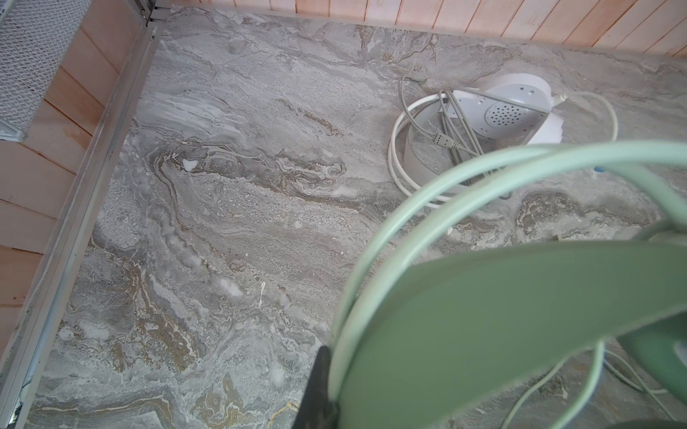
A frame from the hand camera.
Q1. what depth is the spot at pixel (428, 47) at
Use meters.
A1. Roughly 0.449 meters.

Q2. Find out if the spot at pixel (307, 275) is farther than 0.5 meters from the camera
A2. No.

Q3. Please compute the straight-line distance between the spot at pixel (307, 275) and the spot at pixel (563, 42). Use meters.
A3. About 0.693 meters apart.

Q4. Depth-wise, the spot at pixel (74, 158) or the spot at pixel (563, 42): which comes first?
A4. The spot at pixel (74, 158), by the look of it.

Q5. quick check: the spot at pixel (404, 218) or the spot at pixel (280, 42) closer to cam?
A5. The nearer one is the spot at pixel (404, 218).

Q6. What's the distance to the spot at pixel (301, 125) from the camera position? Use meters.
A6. Around 0.381 meters.

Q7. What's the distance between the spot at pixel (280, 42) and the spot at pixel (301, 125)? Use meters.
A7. ~0.170 meters

